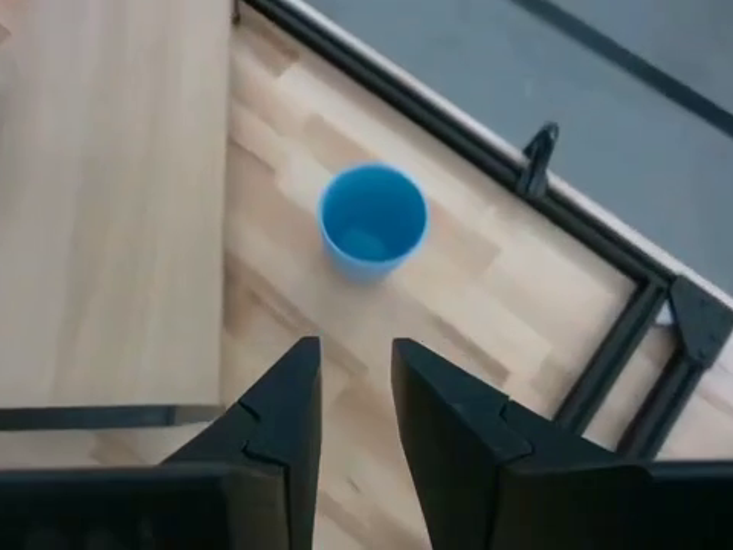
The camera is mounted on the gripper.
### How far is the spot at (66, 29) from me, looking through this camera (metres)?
0.436

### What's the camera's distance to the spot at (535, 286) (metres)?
0.463

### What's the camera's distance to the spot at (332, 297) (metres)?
0.440

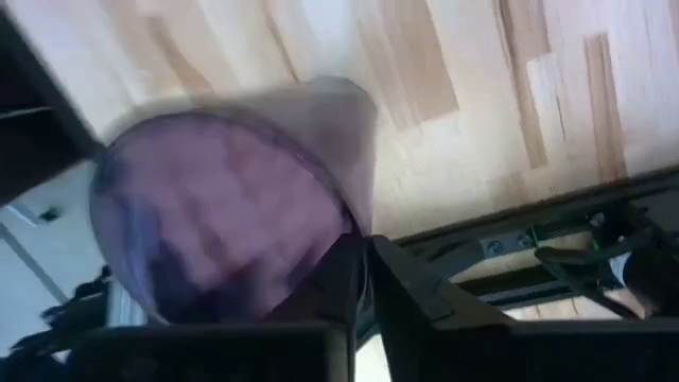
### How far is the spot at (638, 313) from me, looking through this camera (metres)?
0.246

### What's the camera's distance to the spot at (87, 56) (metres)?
0.253

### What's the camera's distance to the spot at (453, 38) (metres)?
0.208

